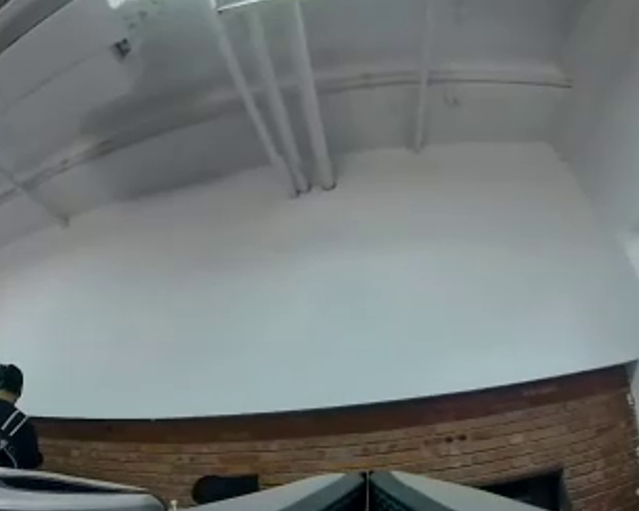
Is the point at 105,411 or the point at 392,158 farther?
the point at 392,158

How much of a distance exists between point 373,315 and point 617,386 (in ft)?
4.790

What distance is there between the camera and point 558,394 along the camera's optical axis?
1.246m

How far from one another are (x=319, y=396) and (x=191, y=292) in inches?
39.39

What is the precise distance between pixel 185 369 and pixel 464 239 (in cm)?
171.3

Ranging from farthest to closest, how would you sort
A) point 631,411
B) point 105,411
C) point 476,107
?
point 476,107
point 105,411
point 631,411

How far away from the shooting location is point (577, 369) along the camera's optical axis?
1.183 meters

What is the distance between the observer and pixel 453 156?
2.021 meters

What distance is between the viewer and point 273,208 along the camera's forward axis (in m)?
2.057

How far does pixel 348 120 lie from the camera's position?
199.4 cm

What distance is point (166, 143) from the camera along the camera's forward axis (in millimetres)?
2078

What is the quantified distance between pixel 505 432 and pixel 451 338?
0.574 m

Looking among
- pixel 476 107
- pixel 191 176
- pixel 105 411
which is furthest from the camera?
pixel 191 176

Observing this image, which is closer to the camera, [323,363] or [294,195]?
[323,363]

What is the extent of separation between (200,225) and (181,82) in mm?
896

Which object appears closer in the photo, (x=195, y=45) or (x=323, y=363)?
(x=323, y=363)

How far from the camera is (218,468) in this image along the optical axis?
1446 millimetres

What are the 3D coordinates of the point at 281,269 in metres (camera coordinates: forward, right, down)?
(1.811, -0.214, 0.074)

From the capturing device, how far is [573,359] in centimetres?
121.4

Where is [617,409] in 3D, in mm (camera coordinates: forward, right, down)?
(1110, 1602, 775)

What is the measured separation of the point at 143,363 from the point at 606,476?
267.5 centimetres

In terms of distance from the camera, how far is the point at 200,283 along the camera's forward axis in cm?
188.3

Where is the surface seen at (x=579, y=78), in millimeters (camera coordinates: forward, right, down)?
(1521, 1551, -1213)
